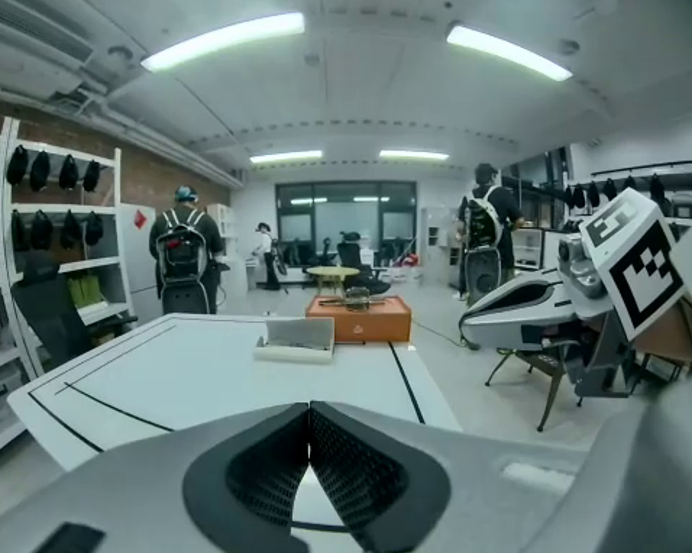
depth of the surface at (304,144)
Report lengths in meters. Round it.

~3.67 meters.

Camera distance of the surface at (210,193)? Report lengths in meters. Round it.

~3.84 meters.

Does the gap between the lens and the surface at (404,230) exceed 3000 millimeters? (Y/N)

Y.

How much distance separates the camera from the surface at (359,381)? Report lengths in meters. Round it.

~0.34 meters.

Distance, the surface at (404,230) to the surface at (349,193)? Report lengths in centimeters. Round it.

~147 centimeters.

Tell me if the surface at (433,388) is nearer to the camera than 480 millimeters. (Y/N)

Y.

